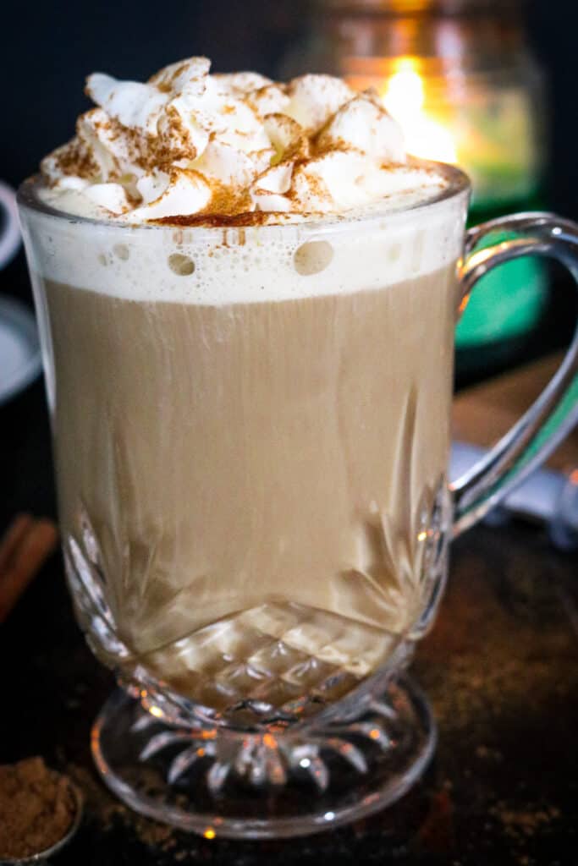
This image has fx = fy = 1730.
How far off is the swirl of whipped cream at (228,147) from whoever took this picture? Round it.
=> 29 centimeters
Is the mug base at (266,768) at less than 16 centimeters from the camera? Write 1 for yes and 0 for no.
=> 0
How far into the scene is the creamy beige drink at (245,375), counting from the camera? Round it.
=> 29 centimeters
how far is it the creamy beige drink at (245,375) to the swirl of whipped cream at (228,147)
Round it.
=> 4 centimeters
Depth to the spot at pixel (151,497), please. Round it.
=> 30 centimeters
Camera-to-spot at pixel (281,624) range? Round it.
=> 30 centimeters
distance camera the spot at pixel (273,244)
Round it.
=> 28 centimeters
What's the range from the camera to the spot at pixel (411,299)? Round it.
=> 29 centimeters
